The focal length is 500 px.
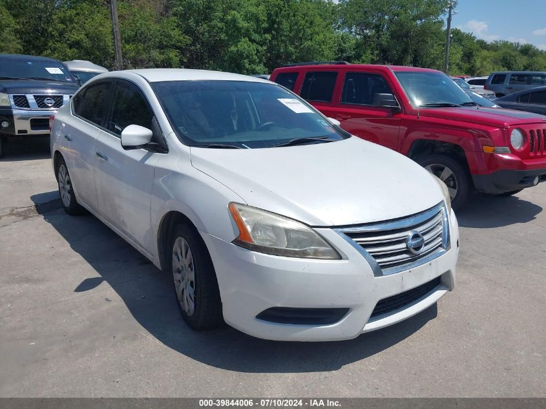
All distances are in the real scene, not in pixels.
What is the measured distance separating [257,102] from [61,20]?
84.0 feet

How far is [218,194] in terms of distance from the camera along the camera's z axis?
2977 mm

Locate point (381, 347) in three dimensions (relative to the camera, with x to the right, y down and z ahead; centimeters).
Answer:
(69, 91, 320)

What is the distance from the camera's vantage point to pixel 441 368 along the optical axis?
2.98 m

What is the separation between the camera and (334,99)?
7.41 m

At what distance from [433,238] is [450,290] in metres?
0.43

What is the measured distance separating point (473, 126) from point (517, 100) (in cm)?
666

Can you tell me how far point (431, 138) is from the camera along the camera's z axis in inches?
244

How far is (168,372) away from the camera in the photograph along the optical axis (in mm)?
2914

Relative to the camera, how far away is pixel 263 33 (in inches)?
1053

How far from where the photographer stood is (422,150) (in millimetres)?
6559

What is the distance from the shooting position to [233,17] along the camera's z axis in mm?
26094

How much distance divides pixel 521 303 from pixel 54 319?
346 cm

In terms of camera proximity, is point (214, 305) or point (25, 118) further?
point (25, 118)

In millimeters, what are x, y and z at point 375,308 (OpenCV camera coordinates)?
(589, 601, 2900)

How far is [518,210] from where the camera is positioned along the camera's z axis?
21.6 feet

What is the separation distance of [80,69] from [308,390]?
14427 millimetres

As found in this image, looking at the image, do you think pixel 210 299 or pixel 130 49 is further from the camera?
pixel 130 49

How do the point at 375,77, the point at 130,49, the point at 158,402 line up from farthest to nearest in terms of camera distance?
1. the point at 130,49
2. the point at 375,77
3. the point at 158,402

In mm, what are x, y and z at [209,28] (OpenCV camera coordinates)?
(-3832, -10530, 30094)

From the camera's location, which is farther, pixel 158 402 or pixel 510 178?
pixel 510 178

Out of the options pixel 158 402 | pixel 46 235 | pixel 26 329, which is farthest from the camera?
pixel 46 235

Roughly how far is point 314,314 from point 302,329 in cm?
11
